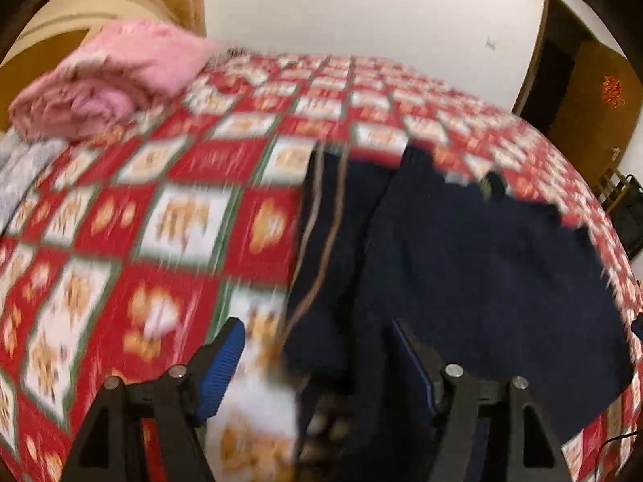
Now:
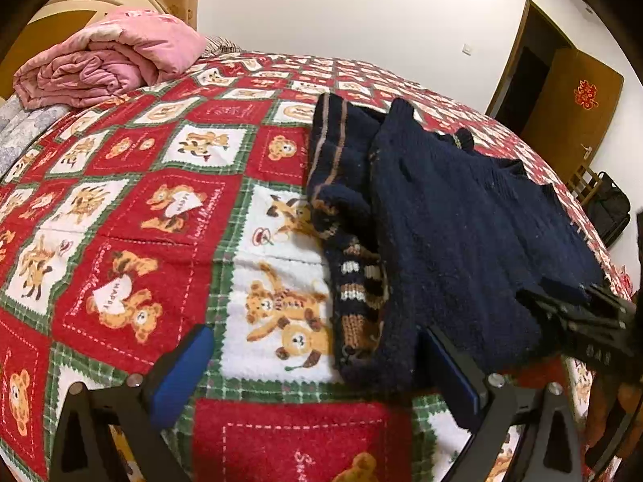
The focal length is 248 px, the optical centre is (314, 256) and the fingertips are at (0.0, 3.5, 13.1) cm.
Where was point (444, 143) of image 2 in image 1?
[466, 198]
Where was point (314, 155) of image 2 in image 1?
[300, 248]
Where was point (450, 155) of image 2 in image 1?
[471, 217]
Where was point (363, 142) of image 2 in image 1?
[360, 221]
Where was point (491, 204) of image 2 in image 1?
[514, 284]
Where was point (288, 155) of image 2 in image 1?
[275, 236]
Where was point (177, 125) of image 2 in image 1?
[158, 189]
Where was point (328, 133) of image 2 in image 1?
[320, 208]
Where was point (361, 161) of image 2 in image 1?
[353, 257]
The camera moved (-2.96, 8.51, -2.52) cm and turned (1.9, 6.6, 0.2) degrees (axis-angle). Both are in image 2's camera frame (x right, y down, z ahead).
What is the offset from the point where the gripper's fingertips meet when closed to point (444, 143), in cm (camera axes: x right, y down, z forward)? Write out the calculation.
Match in image 1: (466, 198)
Lens distortion: too large to triangulate
Depth by eye ~ 23.7 cm
Right of the camera ~ 15.0 cm
Down from the camera ~ -13.1 cm
Offset = (right, down, depth) - fingertips = (15.0, -13.1, 23.7) - (0.0, 3.5, 13.1) = (15.0, -16.6, 10.6) cm
Would the fingertips close on that exact spot? no
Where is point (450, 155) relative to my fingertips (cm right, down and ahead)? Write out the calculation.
Match in image 1: (471, 217)
Lens distortion: too large to triangulate
Depth by eye ~ 22.3 cm
Right of the camera ~ 14.7 cm
Down from the camera ~ -10.9 cm
Offset = (right, down, depth) - fingertips = (14.7, -10.9, 22.3) - (0.0, 3.5, 13.1) = (14.7, -14.4, 9.2) cm
Would the fingertips close on that exact spot? no
